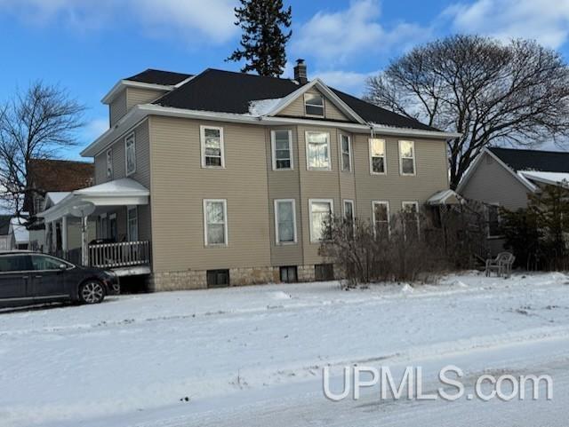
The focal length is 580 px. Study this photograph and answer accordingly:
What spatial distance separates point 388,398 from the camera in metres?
5.98

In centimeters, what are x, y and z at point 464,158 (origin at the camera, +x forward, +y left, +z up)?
(3791, -1186, 363)

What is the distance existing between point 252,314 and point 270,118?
10716mm

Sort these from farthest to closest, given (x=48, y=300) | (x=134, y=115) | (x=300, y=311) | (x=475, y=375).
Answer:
1. (x=134, y=115)
2. (x=48, y=300)
3. (x=300, y=311)
4. (x=475, y=375)

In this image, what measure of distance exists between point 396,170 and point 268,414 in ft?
63.5

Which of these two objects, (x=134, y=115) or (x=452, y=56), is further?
(x=452, y=56)

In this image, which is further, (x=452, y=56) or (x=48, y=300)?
(x=452, y=56)

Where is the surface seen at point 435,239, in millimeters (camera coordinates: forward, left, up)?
(17625, -4618, -790)

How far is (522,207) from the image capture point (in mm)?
25344

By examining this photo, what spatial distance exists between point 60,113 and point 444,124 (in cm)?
2558

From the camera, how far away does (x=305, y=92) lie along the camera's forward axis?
21.4m

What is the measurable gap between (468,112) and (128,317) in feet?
100

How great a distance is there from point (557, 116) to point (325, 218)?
20934 millimetres

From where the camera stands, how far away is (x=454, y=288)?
1469cm

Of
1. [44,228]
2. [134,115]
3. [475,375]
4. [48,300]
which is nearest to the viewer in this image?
[475,375]

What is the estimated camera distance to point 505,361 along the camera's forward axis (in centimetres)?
750

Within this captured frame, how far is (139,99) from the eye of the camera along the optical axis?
73.4 ft

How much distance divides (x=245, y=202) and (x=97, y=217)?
8.08 metres

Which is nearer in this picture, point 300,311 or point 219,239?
point 300,311

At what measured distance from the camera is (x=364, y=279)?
15.4 metres

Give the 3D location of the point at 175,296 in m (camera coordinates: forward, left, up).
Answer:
(16.22, 3.07, -2.33)

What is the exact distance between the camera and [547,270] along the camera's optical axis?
66.5ft

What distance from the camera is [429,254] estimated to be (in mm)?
15805
